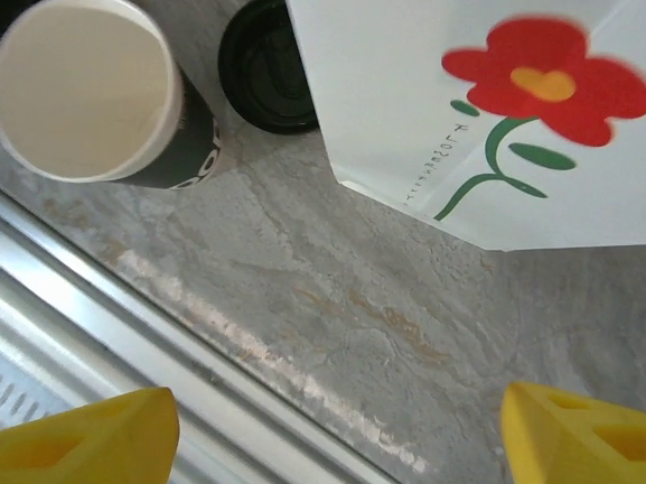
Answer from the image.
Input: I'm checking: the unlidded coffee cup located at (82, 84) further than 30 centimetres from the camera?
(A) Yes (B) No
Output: (B) No
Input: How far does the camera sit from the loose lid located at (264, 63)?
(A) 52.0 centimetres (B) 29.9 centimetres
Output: (B) 29.9 centimetres
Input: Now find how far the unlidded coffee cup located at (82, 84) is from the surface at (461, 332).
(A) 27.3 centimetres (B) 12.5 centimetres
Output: (A) 27.3 centimetres
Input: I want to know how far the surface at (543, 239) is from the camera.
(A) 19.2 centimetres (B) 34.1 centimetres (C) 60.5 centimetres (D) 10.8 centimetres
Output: (A) 19.2 centimetres
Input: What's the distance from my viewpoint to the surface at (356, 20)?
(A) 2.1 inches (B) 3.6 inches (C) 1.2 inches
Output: (B) 3.6 inches
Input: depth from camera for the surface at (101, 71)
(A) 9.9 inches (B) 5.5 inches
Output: (A) 9.9 inches
